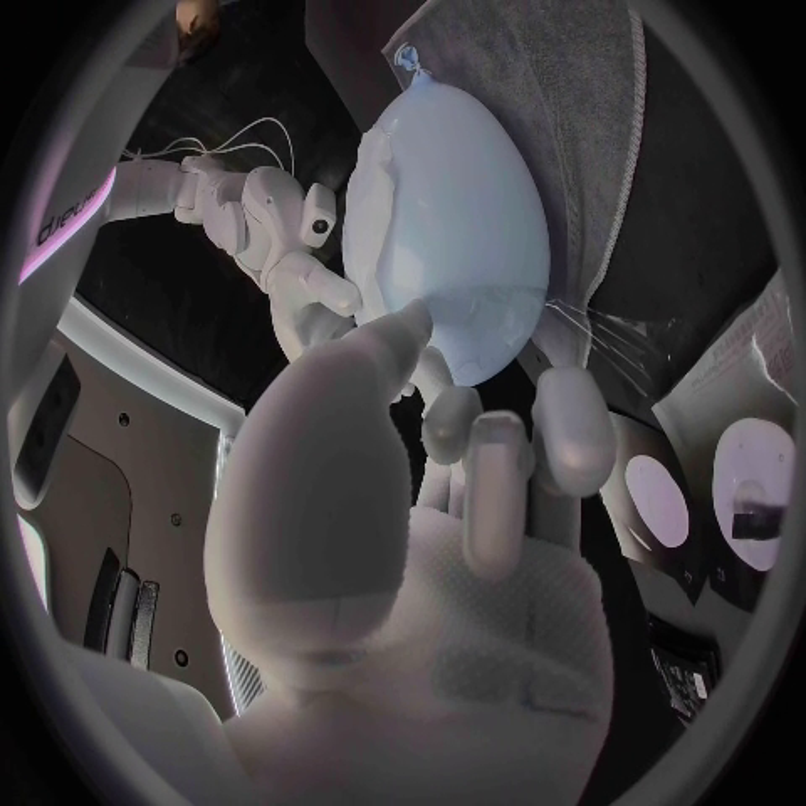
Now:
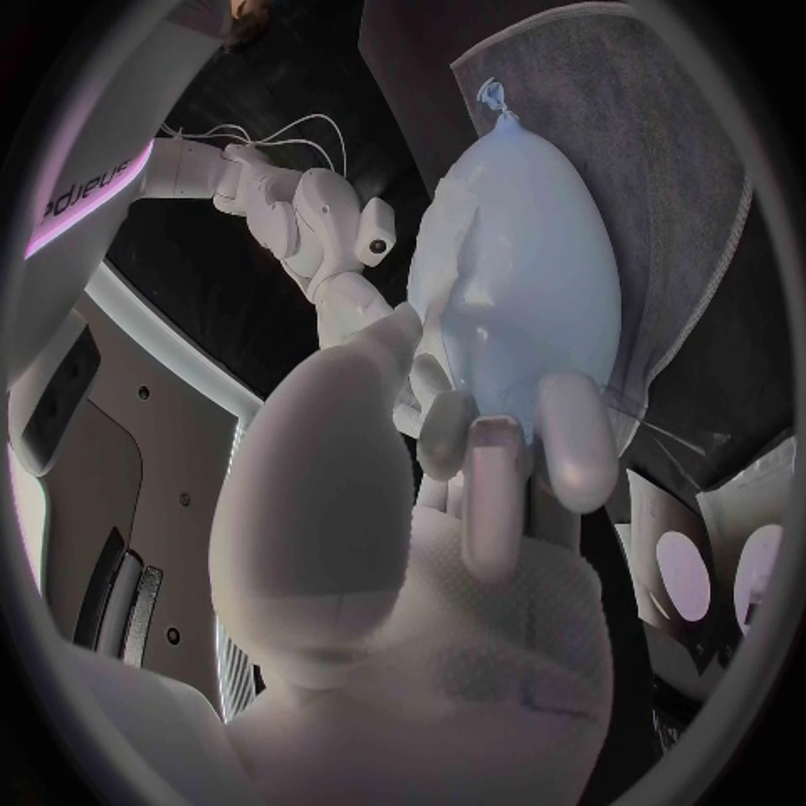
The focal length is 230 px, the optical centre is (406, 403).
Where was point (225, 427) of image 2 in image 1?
[208, 440]
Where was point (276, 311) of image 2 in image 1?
[246, 316]
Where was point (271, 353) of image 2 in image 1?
[245, 359]
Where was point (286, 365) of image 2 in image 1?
[262, 368]
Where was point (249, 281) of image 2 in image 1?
[217, 290]
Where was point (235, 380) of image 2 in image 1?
[213, 392]
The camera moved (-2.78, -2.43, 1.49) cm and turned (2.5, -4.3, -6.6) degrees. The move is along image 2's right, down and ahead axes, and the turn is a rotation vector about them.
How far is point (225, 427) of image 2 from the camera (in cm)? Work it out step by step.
Same point in image 1: (208, 440)
Lens distortion: too large to triangulate
Depth ~ 128.0 cm
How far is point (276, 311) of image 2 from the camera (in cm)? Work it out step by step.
Same point in image 1: (246, 316)
Lens distortion: too large to triangulate
Depth ~ 115.5 cm
